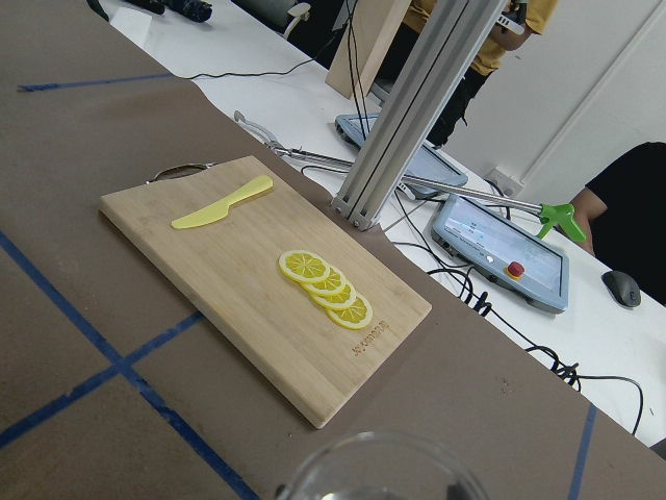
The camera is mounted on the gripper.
Depth-wise, the surface at 102,76 exceeds the surface at 98,154 by 13 centimetres.
Depth-wise, the surface at 215,23 exceeds the surface at 91,238 by 85 centimetres.
Depth-wise, the surface at 353,69 exceeds the surface at 195,201 by 71 centimetres.
